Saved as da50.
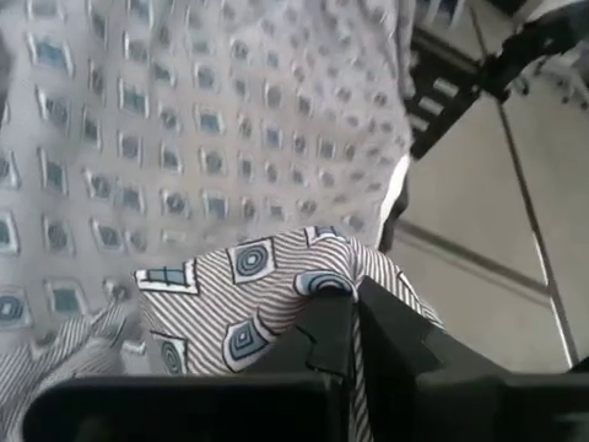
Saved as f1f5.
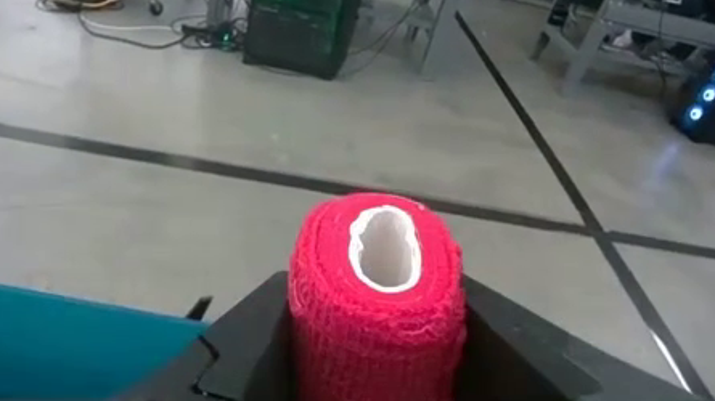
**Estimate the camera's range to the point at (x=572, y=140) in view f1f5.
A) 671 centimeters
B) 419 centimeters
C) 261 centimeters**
C

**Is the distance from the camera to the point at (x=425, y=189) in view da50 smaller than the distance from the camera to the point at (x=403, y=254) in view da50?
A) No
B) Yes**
A

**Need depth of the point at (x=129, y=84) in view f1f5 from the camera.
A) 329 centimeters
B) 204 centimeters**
B

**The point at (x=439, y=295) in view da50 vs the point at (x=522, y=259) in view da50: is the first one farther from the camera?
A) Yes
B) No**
B

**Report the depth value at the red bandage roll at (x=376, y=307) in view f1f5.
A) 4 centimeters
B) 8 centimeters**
B

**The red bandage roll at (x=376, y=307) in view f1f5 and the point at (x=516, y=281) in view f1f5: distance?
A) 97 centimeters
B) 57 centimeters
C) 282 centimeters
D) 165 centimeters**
D

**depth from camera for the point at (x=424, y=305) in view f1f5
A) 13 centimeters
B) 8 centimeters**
B

